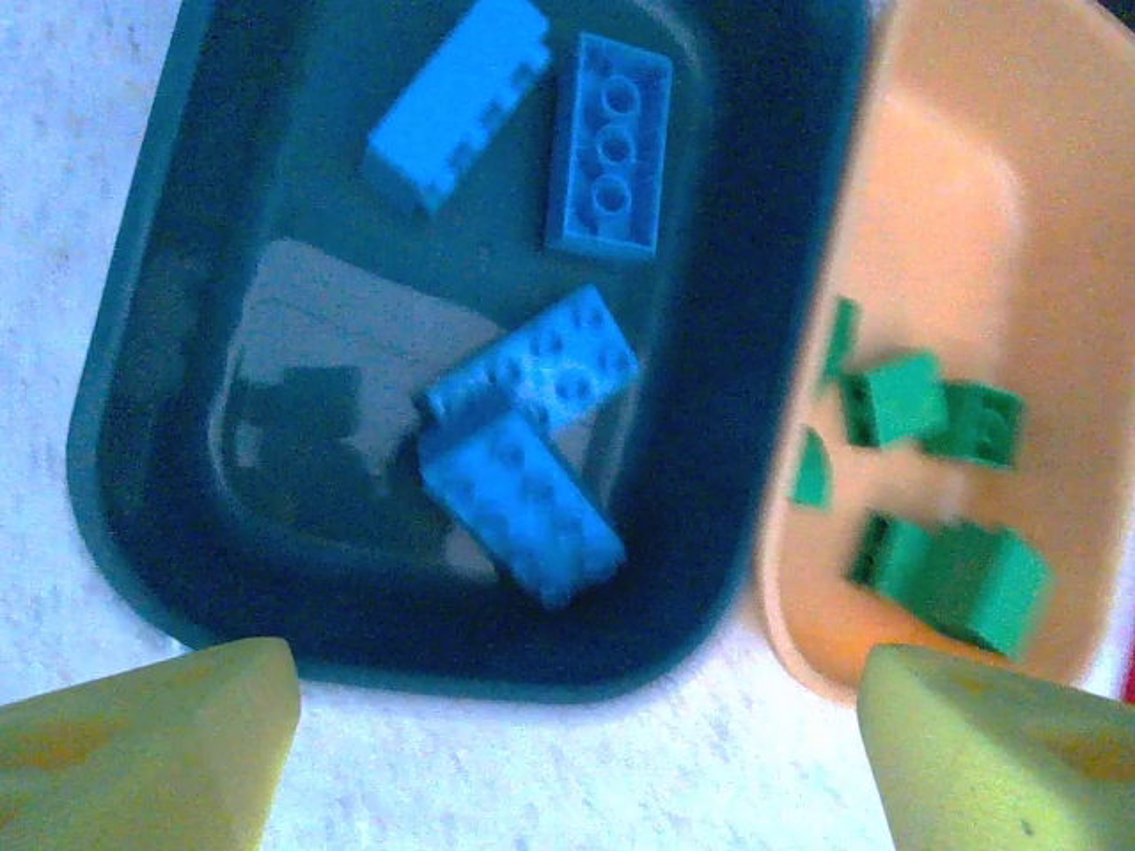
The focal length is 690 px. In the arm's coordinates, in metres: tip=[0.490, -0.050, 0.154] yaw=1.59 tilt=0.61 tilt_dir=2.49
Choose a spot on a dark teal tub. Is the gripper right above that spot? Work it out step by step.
Dark teal tub: pixel (142, 497)
Spot straight below the gripper: (409, 531)
Offset right in the image ≈ -0.067 m
Offset up in the image ≈ 0.018 m
Image right, in the arm's axes = (cos(yaw), sin(yaw)) = (cos(1.59), sin(1.59)) = (-0.019, 1.000)
Image up, in the arm's axes = (-sin(yaw), cos(yaw)) = (-1.000, -0.019)
Move = offset right × image right + offset up × image up = -0.067 × (-0.019, 1.000) + 0.018 × (-1.000, -0.019) = (-0.017, -0.067) m
Goal = tip + move = (0.490, -0.050) + (-0.017, -0.067) = (0.473, -0.117) m
Length of the move = √((-0.017)² + (-0.067)²) = 0.069 m
Lined up (within 0.02 m)? 0.069 ≥ 0.02, so no
